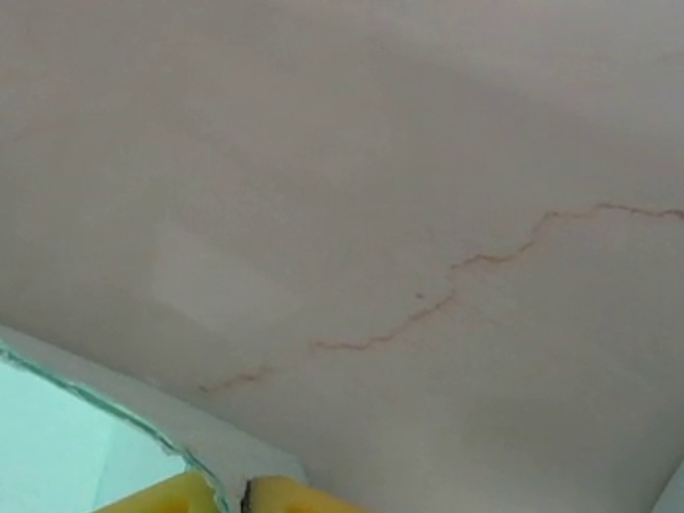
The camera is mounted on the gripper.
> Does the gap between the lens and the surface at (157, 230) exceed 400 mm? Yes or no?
No.
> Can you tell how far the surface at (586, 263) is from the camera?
167 mm.
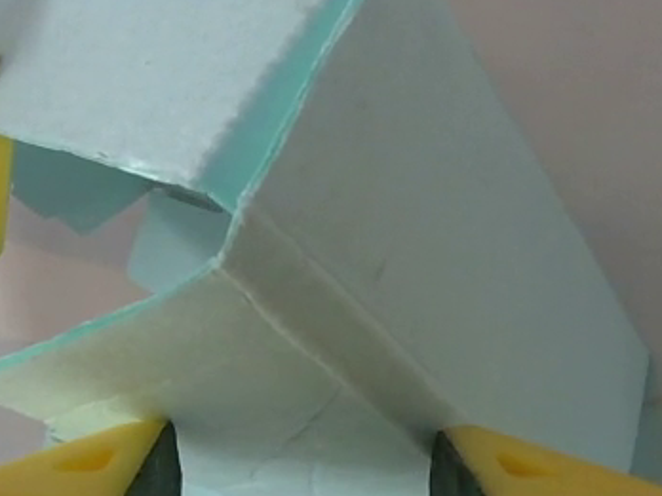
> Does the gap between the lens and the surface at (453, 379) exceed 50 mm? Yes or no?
Yes.
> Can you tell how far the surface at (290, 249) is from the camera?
74 mm.
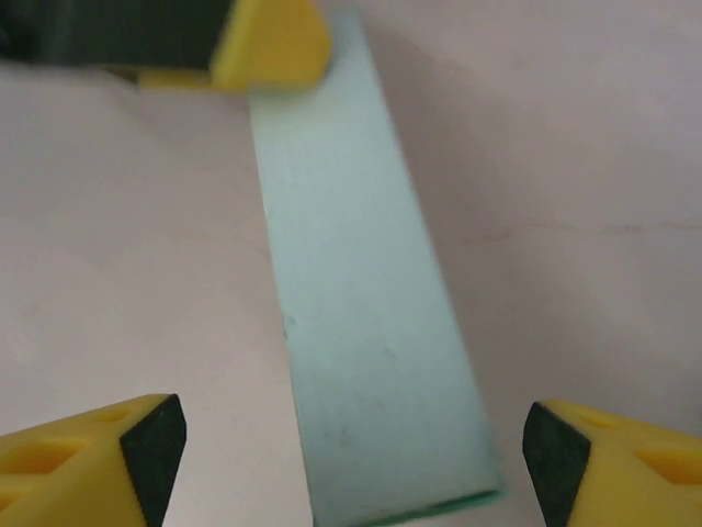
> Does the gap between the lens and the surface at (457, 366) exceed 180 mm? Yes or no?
No.
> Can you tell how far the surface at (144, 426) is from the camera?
78 mm.
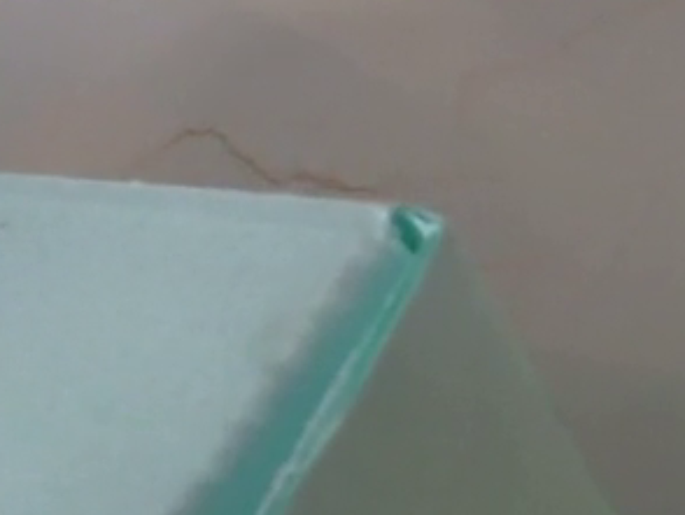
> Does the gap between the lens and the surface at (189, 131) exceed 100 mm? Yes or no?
Yes.
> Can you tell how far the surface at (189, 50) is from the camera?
245 mm.
